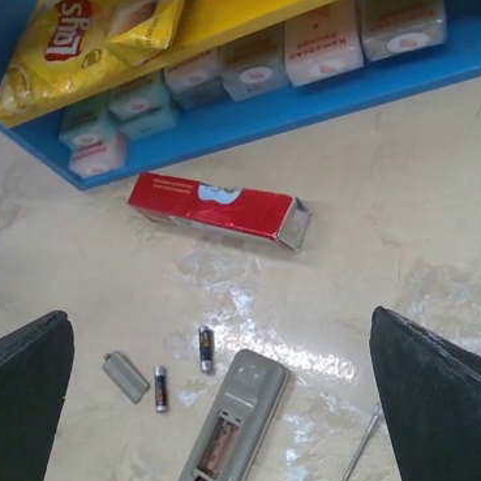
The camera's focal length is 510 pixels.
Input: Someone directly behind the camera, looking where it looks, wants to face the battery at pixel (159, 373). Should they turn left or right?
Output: Left.
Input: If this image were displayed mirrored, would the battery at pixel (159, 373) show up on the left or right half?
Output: Right.
